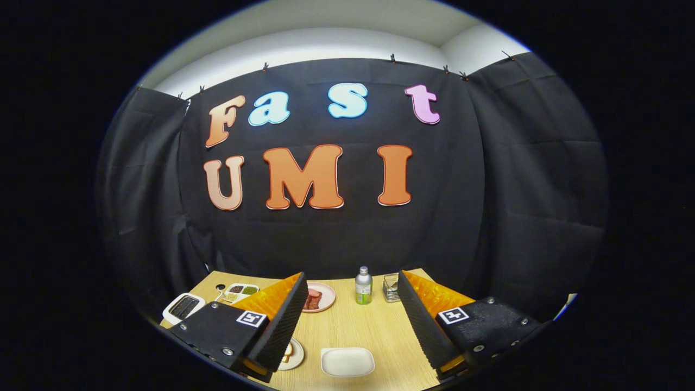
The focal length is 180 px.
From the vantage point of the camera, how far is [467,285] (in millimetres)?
876

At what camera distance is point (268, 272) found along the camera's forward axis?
87.4 centimetres

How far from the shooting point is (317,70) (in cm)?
72.6

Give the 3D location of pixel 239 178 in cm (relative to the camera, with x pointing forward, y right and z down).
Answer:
(79.1, -59.3, -14.6)

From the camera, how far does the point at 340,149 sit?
0.79 metres

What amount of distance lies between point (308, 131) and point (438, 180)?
0.71m

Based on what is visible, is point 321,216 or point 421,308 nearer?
point 421,308

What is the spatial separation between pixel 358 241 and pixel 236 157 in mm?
811

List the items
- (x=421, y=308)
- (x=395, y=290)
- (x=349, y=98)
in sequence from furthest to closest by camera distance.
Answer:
(x=349, y=98) → (x=395, y=290) → (x=421, y=308)

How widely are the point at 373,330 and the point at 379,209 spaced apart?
60.6 cm

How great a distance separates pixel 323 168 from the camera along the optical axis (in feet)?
2.61

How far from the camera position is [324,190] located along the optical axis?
80.7 centimetres

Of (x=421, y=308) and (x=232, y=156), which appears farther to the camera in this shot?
(x=232, y=156)

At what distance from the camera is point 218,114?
2.377 ft

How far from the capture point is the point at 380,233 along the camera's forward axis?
2.804 ft

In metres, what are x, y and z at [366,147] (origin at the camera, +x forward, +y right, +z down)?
(0.799, 0.062, -0.295)

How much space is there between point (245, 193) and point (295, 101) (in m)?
0.60
